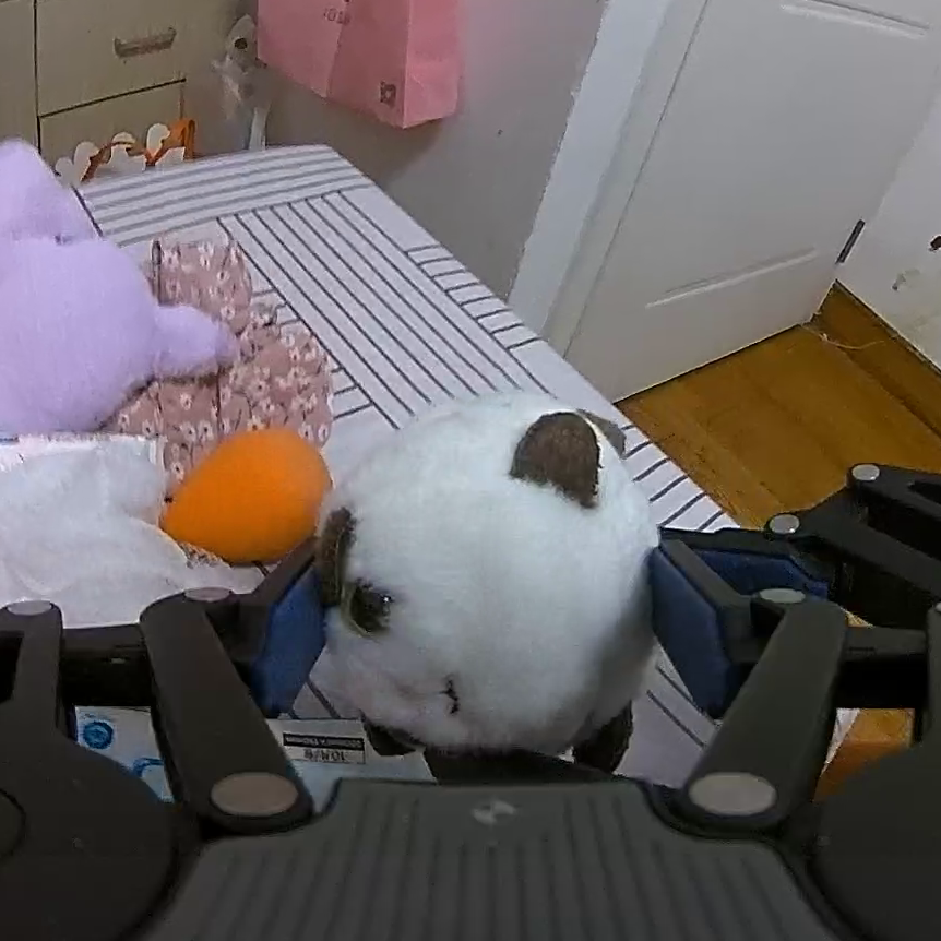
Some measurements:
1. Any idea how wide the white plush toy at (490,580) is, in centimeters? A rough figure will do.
about 6 cm
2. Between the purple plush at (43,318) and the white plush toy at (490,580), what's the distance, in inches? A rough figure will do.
about 7 in
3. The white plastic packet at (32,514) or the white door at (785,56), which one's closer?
the white plastic packet
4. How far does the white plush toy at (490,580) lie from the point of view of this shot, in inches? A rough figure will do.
about 5 in
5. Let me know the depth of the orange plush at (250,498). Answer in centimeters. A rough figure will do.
about 22 cm
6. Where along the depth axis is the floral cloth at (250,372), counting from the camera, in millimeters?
about 267 mm
